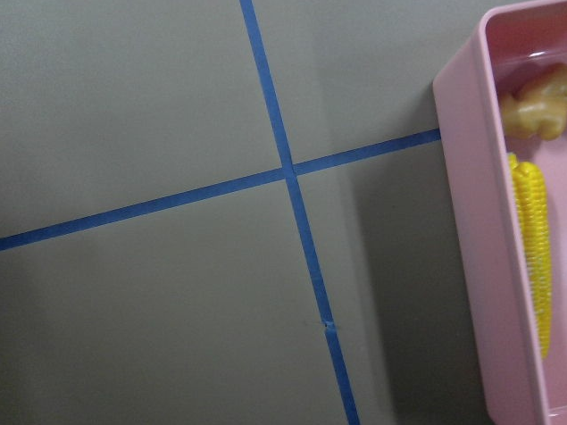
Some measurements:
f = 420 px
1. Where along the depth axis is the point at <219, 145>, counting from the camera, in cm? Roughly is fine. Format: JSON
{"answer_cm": 34}
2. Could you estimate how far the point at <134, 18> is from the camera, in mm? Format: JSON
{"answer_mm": 336}
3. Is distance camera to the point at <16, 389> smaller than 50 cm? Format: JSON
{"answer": true}
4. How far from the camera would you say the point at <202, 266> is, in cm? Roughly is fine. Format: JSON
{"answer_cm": 34}
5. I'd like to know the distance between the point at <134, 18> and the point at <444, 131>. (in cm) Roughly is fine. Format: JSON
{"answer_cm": 27}
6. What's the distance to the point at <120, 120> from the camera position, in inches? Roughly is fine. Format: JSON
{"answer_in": 13}
